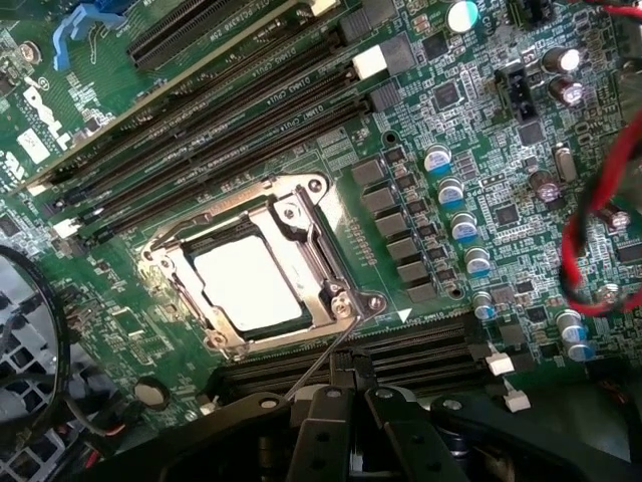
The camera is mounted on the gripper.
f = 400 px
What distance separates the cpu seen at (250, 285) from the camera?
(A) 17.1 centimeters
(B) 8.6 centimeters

A

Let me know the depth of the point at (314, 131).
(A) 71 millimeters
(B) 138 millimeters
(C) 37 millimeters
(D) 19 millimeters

B

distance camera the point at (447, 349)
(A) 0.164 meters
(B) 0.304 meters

A

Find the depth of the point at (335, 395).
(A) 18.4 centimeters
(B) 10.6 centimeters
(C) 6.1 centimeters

B

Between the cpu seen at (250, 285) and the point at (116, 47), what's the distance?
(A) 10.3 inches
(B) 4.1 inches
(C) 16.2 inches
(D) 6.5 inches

B

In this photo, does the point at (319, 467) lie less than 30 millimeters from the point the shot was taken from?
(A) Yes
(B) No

B

